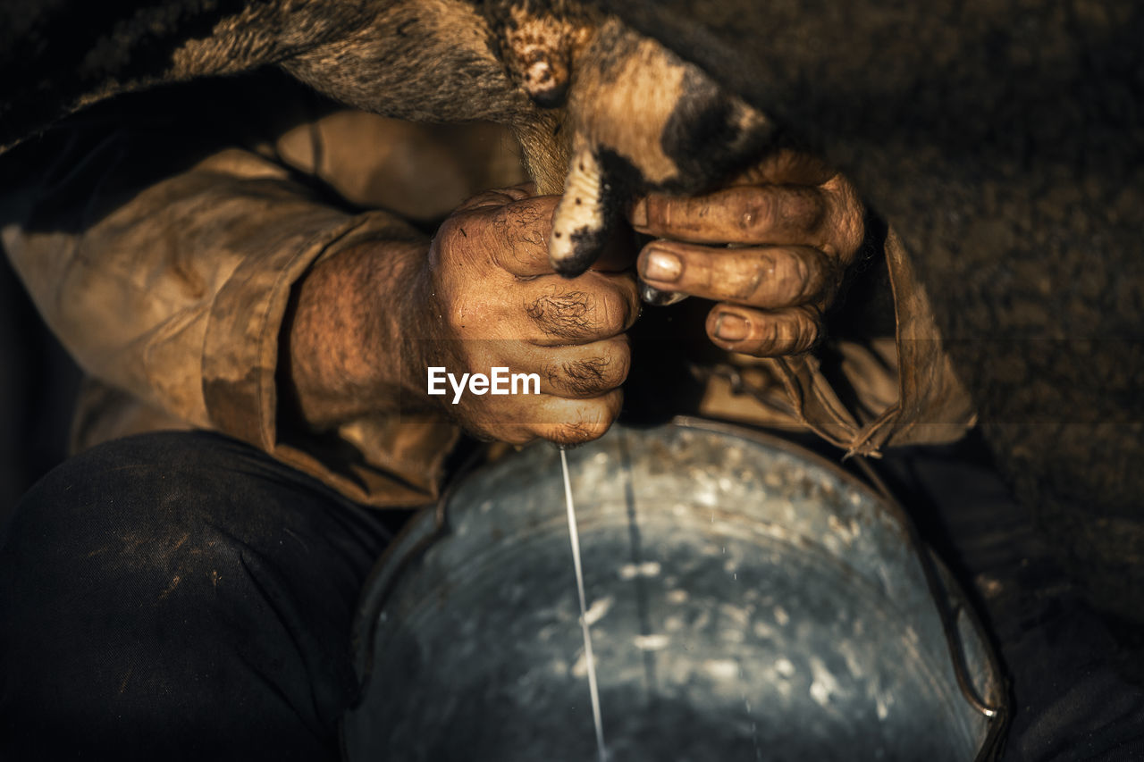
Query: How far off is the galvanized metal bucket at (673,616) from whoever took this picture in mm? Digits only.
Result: 533
